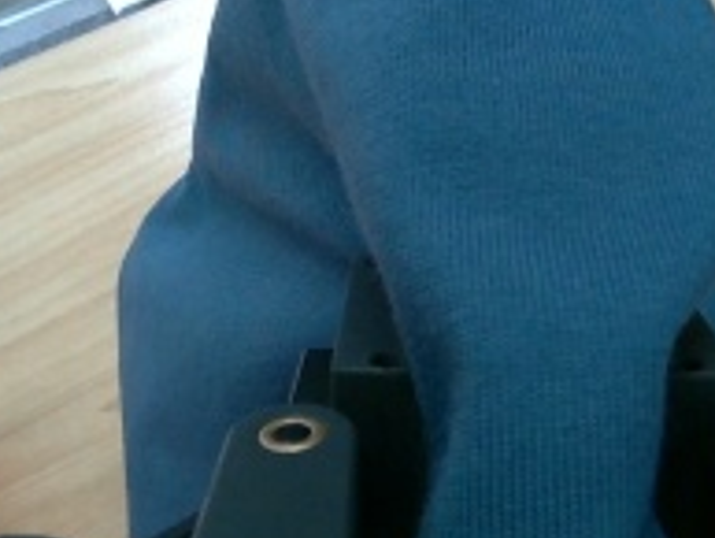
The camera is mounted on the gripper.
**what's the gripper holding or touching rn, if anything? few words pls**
blue ribbed fabric

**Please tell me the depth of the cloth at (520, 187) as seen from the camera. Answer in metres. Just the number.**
0.08

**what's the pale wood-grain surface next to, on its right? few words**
the draped fabric

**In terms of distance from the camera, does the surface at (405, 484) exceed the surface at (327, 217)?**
no

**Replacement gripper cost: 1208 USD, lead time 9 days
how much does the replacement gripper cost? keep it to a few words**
1208 USD

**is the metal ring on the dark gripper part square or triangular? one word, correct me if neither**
Round

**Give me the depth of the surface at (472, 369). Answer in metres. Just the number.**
0.07

